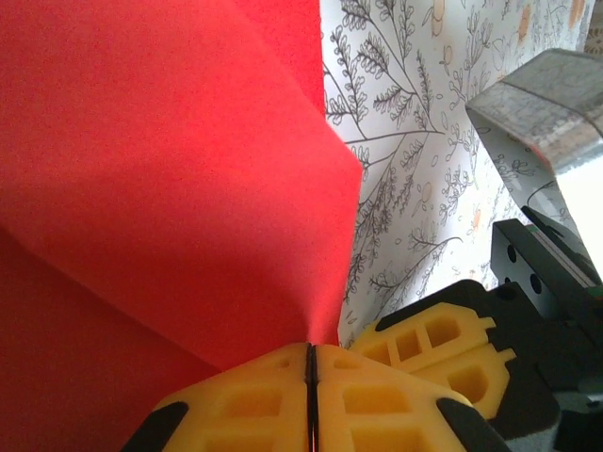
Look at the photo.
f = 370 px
Estimate how far from the lens the spot at pixel x=208, y=432 is. Use mm. A rough figure will do. Digits only.

56

Tell me: the folded red paper at pixel x=161, y=188 or the spot at pixel x=419, y=122, which is nearer the camera?

folded red paper at pixel x=161, y=188

For this image, determine the depth of the spot at pixel x=351, y=67. Use mm. A rough figure will do. Digits only.

98

